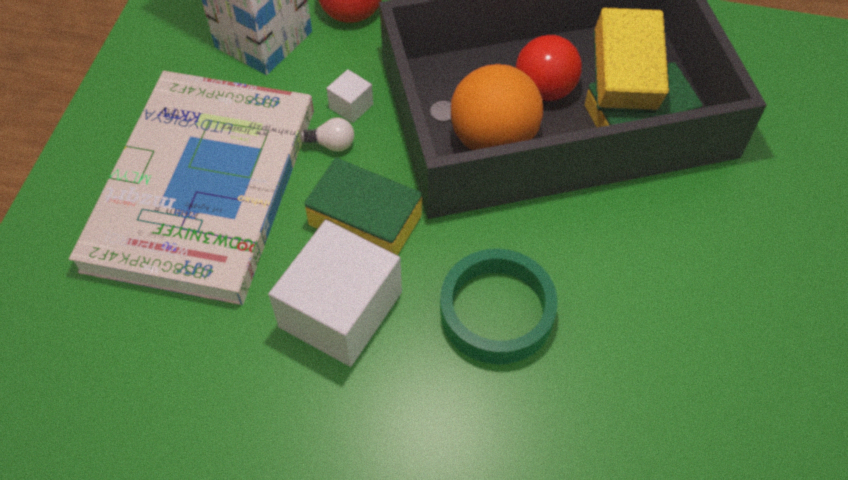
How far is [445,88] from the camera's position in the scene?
0.87m

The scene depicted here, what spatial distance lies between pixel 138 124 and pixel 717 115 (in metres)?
0.52

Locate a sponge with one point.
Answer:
[365,205]

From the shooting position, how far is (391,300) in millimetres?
734

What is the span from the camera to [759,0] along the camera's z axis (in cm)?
211.2

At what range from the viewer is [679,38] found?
0.88 metres

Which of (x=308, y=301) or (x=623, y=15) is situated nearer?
(x=308, y=301)

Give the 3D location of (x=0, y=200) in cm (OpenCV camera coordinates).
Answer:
(-86.3, -8.0, 180.7)

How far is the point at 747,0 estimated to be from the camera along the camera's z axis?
6.930ft

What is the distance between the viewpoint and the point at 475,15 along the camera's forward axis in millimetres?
861

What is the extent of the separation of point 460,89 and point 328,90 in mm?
134

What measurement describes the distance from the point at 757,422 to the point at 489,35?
0.45 meters

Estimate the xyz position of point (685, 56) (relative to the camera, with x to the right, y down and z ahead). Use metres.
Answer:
(0.259, -0.182, 0.877)

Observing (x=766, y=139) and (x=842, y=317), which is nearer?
(x=842, y=317)

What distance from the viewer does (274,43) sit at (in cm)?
86.7

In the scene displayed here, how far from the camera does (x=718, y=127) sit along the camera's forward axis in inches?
30.52

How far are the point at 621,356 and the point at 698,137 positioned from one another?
0.21m

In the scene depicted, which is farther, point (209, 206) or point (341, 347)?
point (209, 206)
